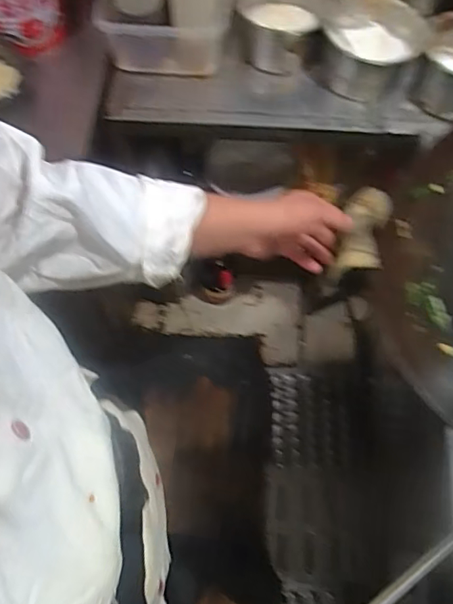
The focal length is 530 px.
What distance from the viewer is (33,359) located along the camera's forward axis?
35.4cm

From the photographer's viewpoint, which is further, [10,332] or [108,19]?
[108,19]

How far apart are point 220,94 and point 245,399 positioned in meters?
0.850

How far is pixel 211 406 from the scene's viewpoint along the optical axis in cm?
146.2

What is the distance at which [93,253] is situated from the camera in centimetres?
46.2

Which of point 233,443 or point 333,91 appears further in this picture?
point 233,443

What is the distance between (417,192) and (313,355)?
0.918 m

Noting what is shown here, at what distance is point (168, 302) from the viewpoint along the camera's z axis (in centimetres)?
160.6

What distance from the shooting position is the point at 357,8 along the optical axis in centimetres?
89.2

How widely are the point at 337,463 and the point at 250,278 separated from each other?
1.977ft

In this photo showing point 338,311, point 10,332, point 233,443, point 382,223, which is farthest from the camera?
point 338,311

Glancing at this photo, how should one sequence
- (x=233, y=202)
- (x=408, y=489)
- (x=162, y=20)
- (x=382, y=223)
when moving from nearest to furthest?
1. (x=233, y=202)
2. (x=382, y=223)
3. (x=162, y=20)
4. (x=408, y=489)

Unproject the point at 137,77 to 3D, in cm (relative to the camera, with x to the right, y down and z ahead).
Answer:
(-15.7, -39.3, 93.2)

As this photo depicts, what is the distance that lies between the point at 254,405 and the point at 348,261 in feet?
3.046

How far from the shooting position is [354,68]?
0.840 metres

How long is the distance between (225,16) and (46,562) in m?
0.780

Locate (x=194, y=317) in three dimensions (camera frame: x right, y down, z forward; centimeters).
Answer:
(-9.8, 4.9, 159.4)

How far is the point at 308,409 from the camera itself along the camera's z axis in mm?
1463

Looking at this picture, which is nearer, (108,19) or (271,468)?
(108,19)

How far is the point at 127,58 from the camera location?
0.897 metres

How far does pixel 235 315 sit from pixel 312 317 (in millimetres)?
235

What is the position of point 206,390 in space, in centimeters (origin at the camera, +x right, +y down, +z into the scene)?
(-5.8, 25.3, 148.3)

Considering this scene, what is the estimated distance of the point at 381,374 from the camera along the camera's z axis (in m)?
1.457
